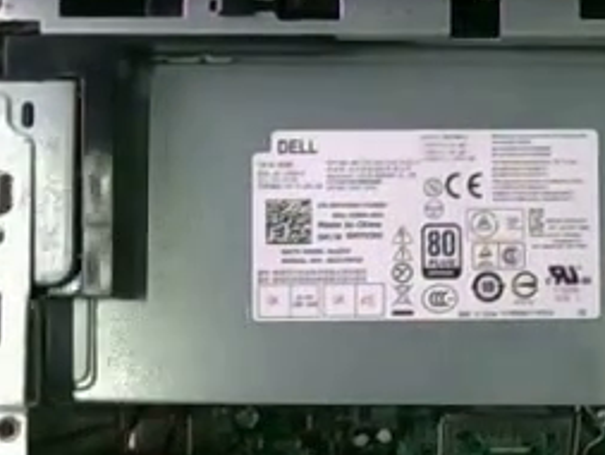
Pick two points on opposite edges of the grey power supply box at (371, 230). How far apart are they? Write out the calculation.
Real span ~ 7.9 cm
Endpoints: (371, 49), (371, 403)
Span in the image = 403 - 49 = 354 px
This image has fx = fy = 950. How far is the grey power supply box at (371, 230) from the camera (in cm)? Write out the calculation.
Depth = focal length * real span / span in the image = 950 * 7.9 / 354 = 21.2 cm
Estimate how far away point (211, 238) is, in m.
0.211
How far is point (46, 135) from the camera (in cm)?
19.9
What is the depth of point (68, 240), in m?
0.199
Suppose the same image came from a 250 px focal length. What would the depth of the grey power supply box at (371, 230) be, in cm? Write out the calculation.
Depth = focal length * real span / span in the image = 250 * 7.9 / 354 = 5.6 cm
